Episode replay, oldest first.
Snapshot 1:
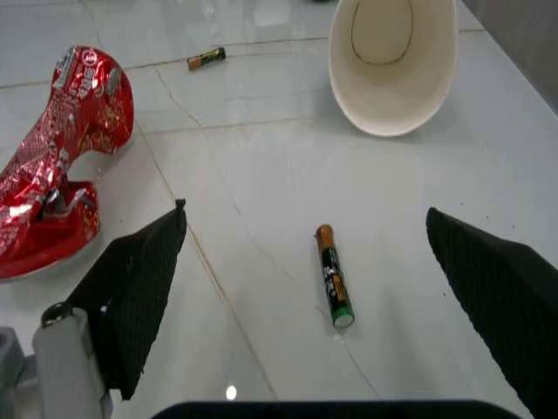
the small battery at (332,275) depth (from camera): 13.4 centimetres
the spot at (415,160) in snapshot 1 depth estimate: 19.3 centimetres
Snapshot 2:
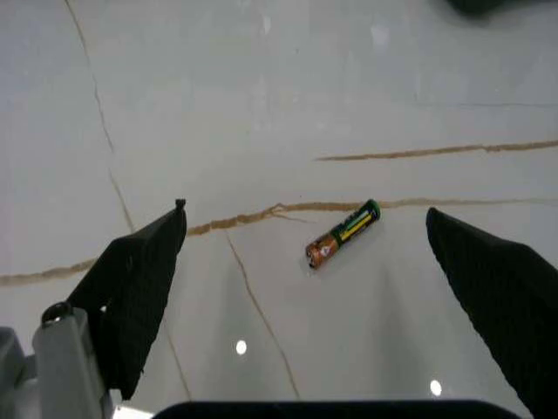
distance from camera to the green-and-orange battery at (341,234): 14.1 centimetres
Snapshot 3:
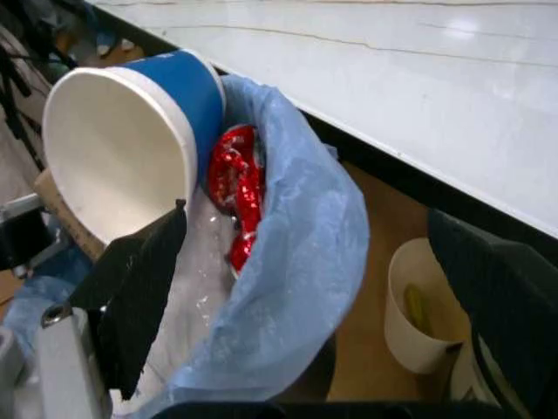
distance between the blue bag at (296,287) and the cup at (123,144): 11.7 centimetres
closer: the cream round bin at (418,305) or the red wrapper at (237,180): the red wrapper
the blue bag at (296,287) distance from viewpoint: 15.1 centimetres
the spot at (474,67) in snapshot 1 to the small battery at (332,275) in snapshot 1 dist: 25.2 centimetres
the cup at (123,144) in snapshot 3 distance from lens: 16.2 centimetres
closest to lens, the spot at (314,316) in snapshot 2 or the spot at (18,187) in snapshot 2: the spot at (314,316) in snapshot 2
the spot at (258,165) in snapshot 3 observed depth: 20.5 centimetres
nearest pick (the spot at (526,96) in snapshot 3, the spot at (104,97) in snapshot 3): the spot at (104,97) in snapshot 3
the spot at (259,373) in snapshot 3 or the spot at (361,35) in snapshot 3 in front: the spot at (259,373) in snapshot 3
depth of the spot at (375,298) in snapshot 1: 13.4 centimetres
